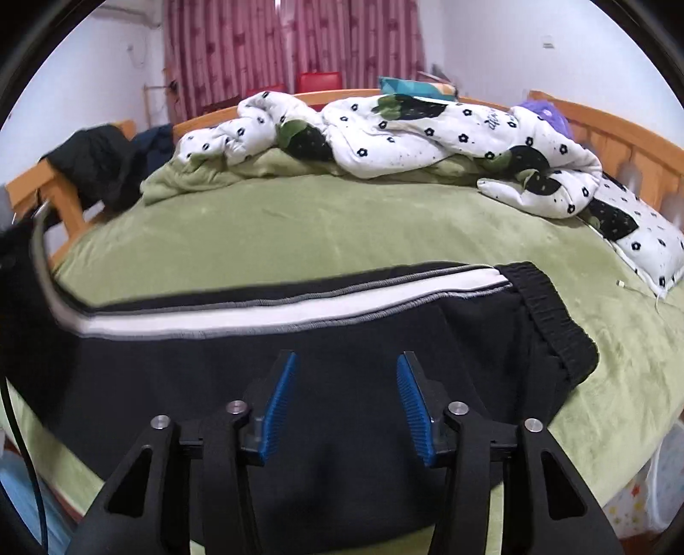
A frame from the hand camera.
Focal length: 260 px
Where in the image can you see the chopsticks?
Not found.

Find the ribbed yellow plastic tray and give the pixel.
Ribbed yellow plastic tray not found.

